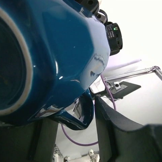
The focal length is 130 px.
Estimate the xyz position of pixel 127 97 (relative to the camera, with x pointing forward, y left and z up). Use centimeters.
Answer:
(122.7, -43.1, -15.3)

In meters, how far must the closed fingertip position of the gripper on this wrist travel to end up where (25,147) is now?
0.090

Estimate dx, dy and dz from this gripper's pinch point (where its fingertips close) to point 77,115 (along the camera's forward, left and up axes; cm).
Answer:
(72.4, 1.9, -21.0)

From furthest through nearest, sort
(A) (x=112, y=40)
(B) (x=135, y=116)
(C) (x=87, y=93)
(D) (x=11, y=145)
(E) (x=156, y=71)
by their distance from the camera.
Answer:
(B) (x=135, y=116) > (E) (x=156, y=71) > (A) (x=112, y=40) > (C) (x=87, y=93) > (D) (x=11, y=145)

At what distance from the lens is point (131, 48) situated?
88.7 cm

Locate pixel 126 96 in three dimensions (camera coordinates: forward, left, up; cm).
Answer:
(122.2, -42.6, -14.3)

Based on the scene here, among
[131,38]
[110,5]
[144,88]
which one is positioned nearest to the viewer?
[110,5]

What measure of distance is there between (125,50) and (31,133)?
913mm

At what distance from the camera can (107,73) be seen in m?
0.997

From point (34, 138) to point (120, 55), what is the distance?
3.002 ft

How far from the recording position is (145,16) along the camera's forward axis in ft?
2.458

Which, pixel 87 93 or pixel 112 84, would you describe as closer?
pixel 87 93

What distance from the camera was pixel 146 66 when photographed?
106.0 cm

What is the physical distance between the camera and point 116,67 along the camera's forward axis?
0.979 metres

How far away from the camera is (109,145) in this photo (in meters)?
0.064

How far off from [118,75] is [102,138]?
0.898m

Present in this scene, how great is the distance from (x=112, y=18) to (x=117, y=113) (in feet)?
2.374

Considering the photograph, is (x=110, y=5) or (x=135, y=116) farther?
(x=135, y=116)

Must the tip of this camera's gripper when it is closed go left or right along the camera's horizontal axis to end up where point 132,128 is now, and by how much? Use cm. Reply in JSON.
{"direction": "right", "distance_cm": 2.0}

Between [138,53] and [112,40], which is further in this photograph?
[138,53]

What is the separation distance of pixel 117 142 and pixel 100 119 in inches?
1.78

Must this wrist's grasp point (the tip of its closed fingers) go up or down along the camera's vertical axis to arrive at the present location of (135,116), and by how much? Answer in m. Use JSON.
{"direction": "down", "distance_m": 0.368}

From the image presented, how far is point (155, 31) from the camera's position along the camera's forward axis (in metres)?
0.847

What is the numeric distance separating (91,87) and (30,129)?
0.425m

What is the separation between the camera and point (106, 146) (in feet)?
0.233

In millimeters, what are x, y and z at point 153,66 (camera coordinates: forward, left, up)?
(950, -530, 105)
